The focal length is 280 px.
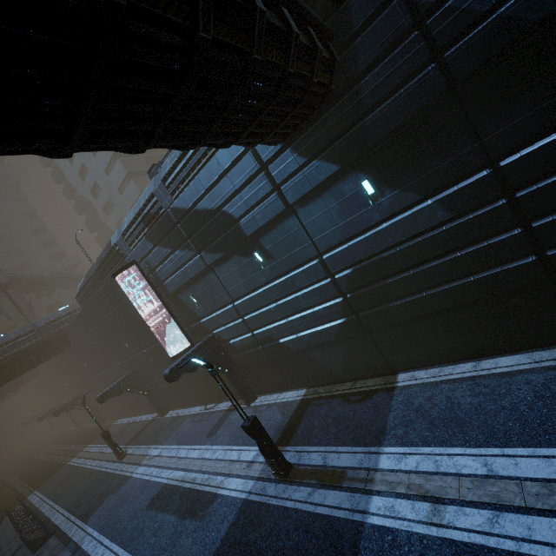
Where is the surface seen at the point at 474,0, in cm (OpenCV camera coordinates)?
(461, -651, 652)

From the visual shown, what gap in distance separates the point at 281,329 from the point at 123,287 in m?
12.9

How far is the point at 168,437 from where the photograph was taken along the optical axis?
1970 cm

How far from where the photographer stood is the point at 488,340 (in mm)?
9578

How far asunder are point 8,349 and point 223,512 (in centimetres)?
2793

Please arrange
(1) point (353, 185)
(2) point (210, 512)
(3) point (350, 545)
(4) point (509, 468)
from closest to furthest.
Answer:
(4) point (509, 468), (3) point (350, 545), (1) point (353, 185), (2) point (210, 512)

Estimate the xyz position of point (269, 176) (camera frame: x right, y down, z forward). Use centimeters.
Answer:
(-33, -400, 1098)

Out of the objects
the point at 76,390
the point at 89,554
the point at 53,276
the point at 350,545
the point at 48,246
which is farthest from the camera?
the point at 48,246

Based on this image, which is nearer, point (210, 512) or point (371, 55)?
point (371, 55)

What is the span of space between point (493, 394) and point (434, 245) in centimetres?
484

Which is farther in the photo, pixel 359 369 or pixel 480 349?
pixel 359 369

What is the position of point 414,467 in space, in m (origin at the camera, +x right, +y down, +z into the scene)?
(3.85, 5.33, 7.81)

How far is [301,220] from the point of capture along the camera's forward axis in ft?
36.8

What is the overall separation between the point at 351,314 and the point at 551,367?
620 cm

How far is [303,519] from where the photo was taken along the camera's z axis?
8.29m

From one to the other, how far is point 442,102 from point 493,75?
114 cm

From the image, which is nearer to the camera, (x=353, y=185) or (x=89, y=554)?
(x=353, y=185)

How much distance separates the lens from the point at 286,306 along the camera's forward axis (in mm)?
13148

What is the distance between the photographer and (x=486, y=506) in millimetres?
6141

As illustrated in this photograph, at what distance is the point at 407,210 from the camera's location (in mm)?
9180

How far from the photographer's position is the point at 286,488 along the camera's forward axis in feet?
31.9

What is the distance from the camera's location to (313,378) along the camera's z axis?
14.5 metres

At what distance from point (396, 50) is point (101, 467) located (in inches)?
1218
